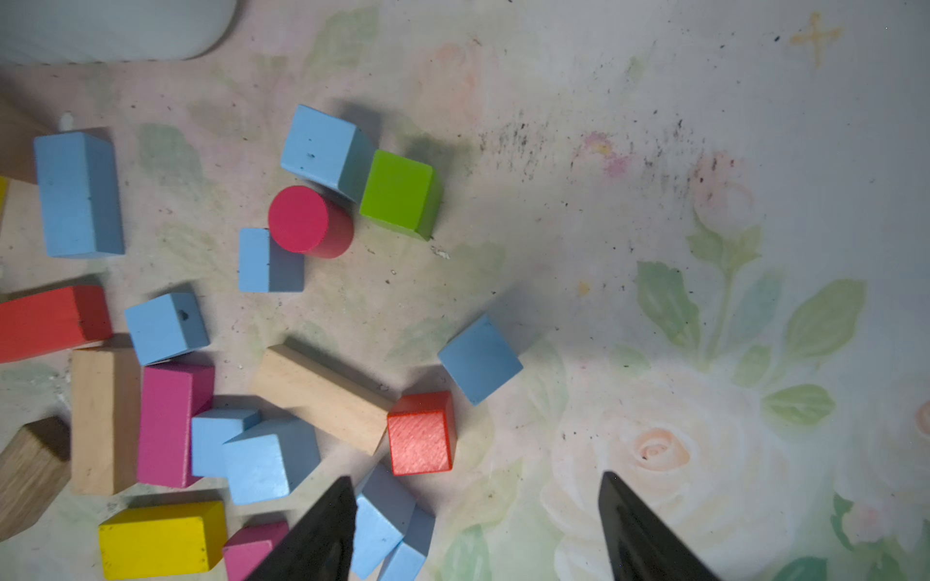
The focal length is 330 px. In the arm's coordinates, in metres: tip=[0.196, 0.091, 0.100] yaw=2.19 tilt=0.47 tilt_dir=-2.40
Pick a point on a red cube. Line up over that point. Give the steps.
Red cube: at (421, 418)
Going straight down, the gripper lands at: (481, 396)
Offset right in the picture: about -0.028 m
Offset up in the picture: about -0.002 m
Picture right, in the arm's axes = (cos(yaw), sin(yaw)) = (cos(2.19), sin(2.19)) = (-0.580, 0.814)
Picture up, in the arm's axes = (-sin(yaw), cos(yaw)) = (-0.814, -0.580)
Move = offset right * picture right + offset up * picture up = -0.028 * (-0.580, 0.814) + (-0.002) * (-0.814, -0.580) = (0.018, -0.022) m
Goal = tip + move = (0.196, 0.091) + (0.018, -0.022) = (0.214, 0.069) m
Distance to move = sqrt(0.018^2 + (-0.022)^2) = 0.028 m
Lined up already (within 0.02 m)? 0.028 >= 0.02, so no
